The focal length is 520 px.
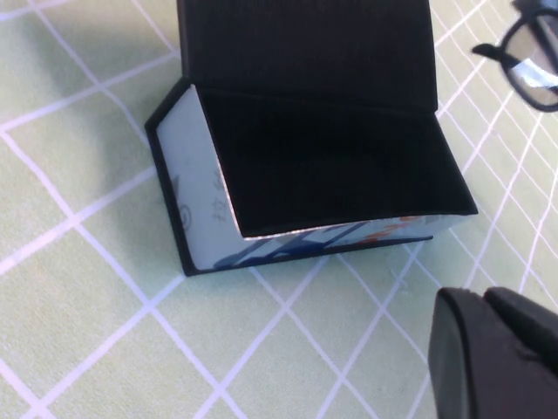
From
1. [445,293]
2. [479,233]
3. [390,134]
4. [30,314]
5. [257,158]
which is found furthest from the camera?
[479,233]

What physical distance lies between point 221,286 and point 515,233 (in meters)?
0.254

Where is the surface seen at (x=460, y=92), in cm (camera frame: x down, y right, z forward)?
(-9.7, 14.5, 41.5)

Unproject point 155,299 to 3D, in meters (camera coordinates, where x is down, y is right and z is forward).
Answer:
(0.030, -0.043, 0.190)

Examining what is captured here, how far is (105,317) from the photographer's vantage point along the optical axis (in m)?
0.176

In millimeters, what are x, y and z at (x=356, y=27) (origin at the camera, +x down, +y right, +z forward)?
(-90, 38, 253)

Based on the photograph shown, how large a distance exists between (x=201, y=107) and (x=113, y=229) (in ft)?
0.179

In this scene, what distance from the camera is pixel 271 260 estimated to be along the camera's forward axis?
22.7 centimetres

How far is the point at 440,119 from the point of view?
377mm

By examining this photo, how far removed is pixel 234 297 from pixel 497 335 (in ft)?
0.441

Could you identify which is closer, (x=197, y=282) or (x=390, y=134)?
(x=197, y=282)

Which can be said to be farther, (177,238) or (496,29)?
(496,29)

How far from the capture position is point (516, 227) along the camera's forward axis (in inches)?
14.96

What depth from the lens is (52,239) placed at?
0.176 m

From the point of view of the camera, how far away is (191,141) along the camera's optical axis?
200 mm

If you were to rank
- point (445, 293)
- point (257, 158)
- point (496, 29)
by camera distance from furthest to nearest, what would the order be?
1. point (496, 29)
2. point (257, 158)
3. point (445, 293)

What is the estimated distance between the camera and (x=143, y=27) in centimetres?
24.0

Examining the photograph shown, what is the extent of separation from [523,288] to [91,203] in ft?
0.952

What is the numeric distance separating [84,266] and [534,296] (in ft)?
0.994

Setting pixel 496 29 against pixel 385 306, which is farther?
pixel 496 29

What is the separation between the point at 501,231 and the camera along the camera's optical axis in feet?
1.197

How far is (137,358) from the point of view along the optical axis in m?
0.178

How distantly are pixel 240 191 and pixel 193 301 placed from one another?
4.6 cm
